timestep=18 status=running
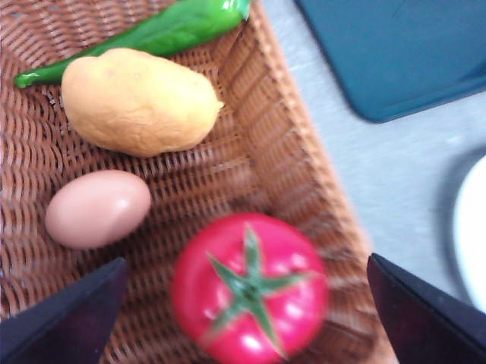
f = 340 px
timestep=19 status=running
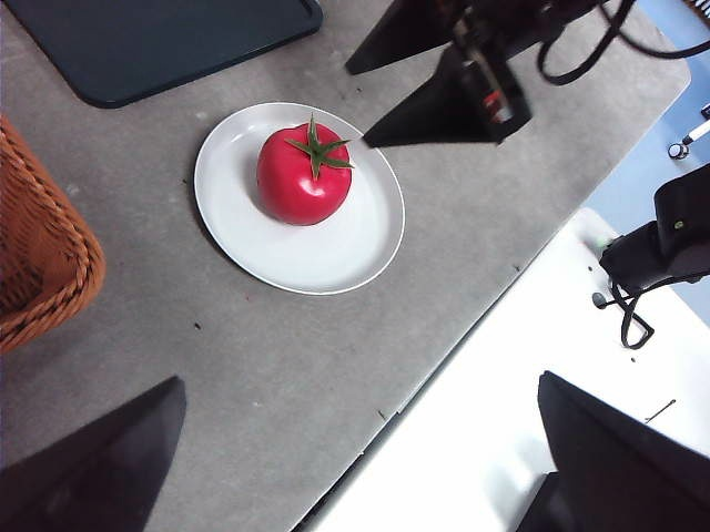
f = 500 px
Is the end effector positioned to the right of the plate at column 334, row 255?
Yes
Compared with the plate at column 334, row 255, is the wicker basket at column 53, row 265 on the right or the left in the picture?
Left
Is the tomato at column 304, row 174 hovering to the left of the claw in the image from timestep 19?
Yes
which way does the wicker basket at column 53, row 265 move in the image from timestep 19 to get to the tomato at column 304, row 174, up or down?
Up
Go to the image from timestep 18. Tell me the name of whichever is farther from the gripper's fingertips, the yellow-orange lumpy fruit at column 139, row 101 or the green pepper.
The green pepper
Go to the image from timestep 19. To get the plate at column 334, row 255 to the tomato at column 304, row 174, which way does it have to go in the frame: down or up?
Up
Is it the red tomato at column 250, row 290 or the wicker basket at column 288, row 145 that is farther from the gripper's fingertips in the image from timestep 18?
The wicker basket
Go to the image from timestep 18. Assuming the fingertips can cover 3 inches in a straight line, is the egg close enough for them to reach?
No
